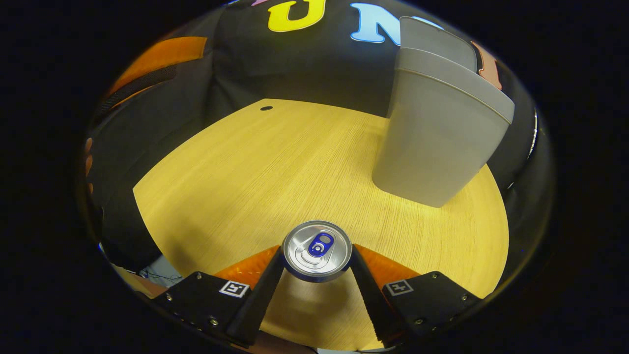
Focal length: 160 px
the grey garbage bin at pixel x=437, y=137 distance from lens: 16.4cm
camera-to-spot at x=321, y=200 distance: 26.5cm
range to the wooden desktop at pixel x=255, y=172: 30.7cm
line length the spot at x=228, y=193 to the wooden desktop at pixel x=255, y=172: 7.6cm
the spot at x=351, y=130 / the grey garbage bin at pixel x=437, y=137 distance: 30.2cm
